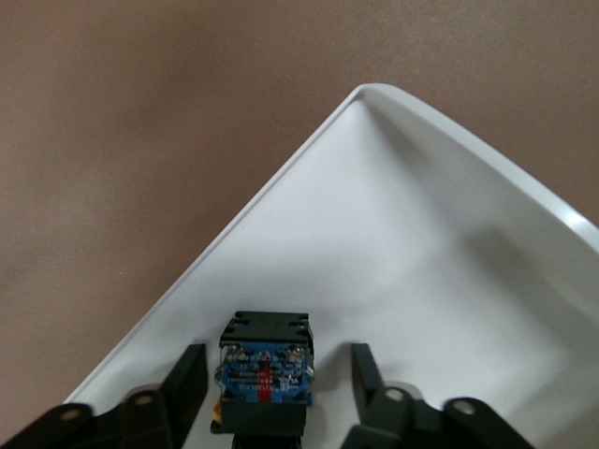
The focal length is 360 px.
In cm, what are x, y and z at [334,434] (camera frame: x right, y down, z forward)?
(1.6, 10.2, 17.6)

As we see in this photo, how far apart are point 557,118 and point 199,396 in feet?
0.811

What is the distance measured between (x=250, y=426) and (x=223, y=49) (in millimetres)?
201

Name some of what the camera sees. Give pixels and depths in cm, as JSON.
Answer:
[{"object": "button", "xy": [264, 369], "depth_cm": 13.2}]

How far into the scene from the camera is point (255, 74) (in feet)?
0.717

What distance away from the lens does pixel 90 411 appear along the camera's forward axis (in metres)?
0.106

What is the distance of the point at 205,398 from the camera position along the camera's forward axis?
0.160 meters

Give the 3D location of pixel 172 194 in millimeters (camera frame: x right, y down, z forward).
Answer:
(-82, -20, 230)

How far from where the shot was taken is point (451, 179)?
0.533 ft

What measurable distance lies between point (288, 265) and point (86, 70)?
179 millimetres

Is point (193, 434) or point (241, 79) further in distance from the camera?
point (241, 79)

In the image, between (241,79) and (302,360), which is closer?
(302,360)

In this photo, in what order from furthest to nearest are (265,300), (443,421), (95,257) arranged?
(95,257) → (265,300) → (443,421)

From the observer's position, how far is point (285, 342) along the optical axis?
5.24 inches

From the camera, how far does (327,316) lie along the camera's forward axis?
0.167 metres

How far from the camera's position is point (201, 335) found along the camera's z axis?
165 mm

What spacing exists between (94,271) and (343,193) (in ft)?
0.599

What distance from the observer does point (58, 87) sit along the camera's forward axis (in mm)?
223
